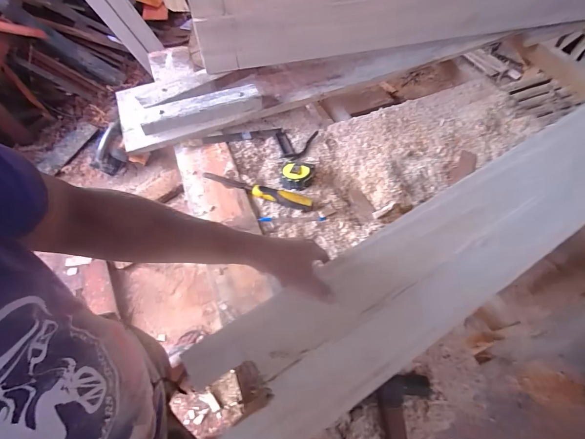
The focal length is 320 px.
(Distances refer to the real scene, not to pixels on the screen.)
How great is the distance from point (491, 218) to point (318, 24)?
58.6 cm

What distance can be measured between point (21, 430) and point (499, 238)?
605 millimetres

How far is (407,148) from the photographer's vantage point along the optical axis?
0.766m

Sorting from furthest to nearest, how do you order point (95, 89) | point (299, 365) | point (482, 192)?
point (95, 89)
point (482, 192)
point (299, 365)

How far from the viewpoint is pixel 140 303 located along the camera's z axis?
138.6 centimetres

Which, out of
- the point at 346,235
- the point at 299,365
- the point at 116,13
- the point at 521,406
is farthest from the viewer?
the point at 116,13

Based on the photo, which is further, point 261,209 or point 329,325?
point 261,209

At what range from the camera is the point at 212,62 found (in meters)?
0.805

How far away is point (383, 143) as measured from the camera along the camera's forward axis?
0.774 meters

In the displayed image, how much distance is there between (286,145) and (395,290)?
0.452 meters

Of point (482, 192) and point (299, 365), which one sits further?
point (482, 192)

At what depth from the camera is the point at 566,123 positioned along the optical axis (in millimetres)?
602

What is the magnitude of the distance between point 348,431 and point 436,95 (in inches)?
33.04

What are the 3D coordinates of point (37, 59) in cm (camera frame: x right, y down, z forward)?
(-154.1, -96.8, 190.9)

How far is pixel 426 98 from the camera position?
879mm

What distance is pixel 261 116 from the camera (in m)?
0.806

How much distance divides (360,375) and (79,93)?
2412mm

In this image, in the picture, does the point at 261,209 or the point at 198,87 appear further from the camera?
the point at 198,87

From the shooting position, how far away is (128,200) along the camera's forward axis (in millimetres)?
371

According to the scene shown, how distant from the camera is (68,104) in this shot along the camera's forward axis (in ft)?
6.560

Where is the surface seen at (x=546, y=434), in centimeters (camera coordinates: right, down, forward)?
(88.0, 74.7, 109.5)

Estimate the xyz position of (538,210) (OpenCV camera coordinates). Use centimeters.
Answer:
(41.7, -1.4, 53.5)

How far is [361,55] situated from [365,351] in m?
0.817
